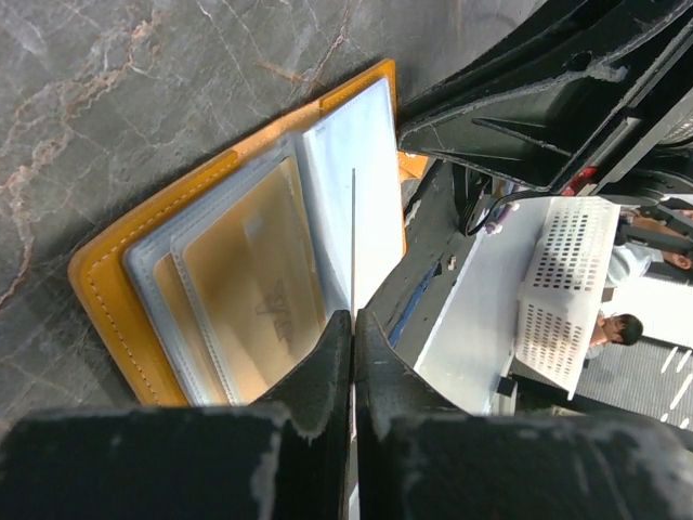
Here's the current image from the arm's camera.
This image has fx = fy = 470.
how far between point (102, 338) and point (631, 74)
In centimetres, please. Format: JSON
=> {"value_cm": 20.2}
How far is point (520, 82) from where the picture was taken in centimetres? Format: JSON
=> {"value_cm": 18.9}
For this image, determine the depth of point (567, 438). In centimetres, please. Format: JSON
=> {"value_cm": 3.2}
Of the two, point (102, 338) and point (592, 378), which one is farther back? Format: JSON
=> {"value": "point (592, 378)"}
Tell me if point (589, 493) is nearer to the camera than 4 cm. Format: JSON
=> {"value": true}
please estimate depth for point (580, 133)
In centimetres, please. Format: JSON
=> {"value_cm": 20.5}
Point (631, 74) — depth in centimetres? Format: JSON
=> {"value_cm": 17.7}
